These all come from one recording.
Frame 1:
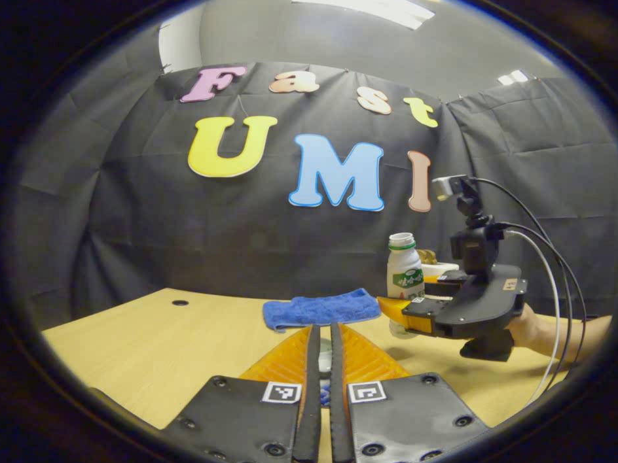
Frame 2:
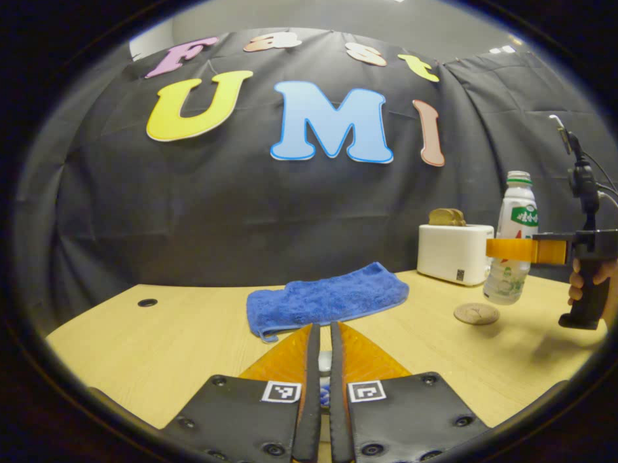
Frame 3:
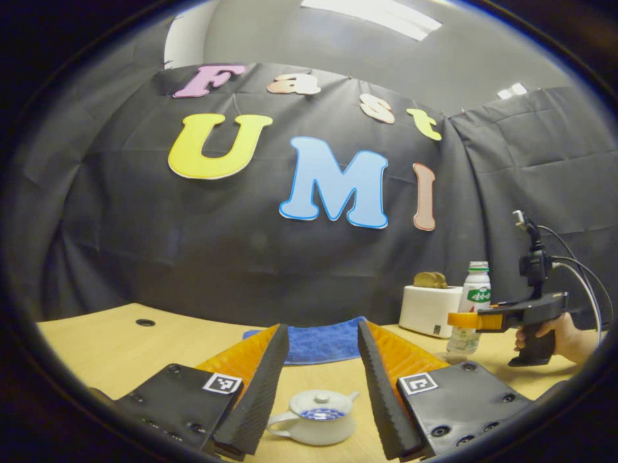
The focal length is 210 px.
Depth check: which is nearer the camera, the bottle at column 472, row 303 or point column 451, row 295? The bottle at column 472, row 303
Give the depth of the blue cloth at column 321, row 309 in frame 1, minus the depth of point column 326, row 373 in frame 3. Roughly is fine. 9 inches
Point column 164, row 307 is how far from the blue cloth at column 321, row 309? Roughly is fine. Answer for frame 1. ~19 inches
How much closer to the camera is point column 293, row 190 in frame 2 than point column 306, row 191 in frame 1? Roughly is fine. 8 inches
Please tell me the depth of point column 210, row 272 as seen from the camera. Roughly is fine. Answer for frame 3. ~22 inches
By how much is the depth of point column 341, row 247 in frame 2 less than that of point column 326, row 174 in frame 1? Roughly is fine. 7 inches
